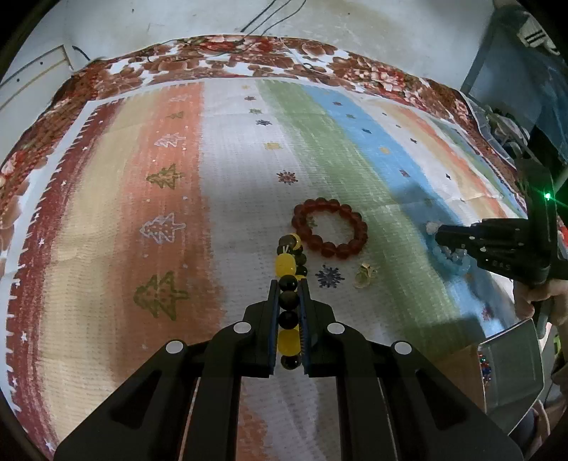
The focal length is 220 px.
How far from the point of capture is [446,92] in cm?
74.3

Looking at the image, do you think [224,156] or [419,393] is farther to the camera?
[224,156]

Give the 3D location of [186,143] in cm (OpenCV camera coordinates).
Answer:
(-13.0, -11.6, 23.9)

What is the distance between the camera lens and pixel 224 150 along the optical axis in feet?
0.79

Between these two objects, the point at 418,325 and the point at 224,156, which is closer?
the point at 418,325

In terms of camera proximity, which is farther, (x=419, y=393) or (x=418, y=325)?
(x=418, y=325)

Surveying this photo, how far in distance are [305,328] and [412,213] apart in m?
0.23

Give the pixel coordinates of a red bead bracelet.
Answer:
(320, 203)

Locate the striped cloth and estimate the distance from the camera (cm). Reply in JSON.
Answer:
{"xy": [170, 248], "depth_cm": 16.0}

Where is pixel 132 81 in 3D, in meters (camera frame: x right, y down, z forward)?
(-0.420, -0.413, 0.363)

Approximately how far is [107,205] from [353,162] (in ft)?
1.01

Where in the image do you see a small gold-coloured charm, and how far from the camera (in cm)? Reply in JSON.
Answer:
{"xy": [366, 277], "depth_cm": 17.8}

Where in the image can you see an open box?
(511, 362)

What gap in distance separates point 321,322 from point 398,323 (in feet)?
0.39

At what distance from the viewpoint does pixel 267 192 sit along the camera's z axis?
8.46 inches

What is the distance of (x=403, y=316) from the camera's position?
0.530ft

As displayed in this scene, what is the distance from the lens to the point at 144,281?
137mm

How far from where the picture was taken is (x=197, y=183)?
204 millimetres

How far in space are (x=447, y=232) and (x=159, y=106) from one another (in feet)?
1.58

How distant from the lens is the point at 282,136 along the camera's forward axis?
0.28 metres

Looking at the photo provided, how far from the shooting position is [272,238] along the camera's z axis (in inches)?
7.31
